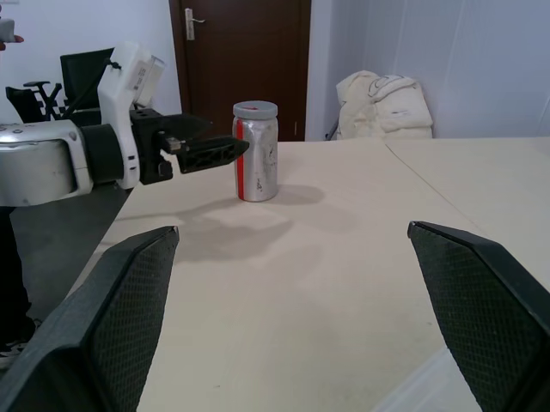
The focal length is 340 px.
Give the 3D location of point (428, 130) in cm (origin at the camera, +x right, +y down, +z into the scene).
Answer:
(50.5, -22.6, 104.3)

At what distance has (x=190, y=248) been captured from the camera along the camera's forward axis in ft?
1.050

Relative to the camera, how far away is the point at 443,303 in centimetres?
8.3

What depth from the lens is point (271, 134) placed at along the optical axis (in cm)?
37.5

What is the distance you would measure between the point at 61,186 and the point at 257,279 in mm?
165

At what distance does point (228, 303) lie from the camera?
259 millimetres

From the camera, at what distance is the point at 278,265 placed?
0.300 meters

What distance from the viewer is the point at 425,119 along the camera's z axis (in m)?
1.032

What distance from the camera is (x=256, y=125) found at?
36.1 centimetres

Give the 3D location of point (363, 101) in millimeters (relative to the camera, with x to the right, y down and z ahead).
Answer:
(358, -377, 1247)

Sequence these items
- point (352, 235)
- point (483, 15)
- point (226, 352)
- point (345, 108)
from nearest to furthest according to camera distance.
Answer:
1. point (226, 352)
2. point (352, 235)
3. point (483, 15)
4. point (345, 108)

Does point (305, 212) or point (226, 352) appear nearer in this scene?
point (226, 352)

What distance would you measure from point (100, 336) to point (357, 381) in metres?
0.188

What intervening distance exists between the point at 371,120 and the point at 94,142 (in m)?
0.999

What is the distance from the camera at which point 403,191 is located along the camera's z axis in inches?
17.16

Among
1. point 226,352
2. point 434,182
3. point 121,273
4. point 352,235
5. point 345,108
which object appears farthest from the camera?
point 345,108

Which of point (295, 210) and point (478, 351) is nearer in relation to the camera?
point (478, 351)

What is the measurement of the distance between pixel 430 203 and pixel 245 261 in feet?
0.812

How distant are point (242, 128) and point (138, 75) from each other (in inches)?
5.28

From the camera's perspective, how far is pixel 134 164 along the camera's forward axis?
10.51 inches

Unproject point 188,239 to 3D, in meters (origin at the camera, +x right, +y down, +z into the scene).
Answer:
(-0.077, 0.036, 0.335)

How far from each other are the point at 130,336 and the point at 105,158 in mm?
223

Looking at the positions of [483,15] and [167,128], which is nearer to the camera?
[167,128]
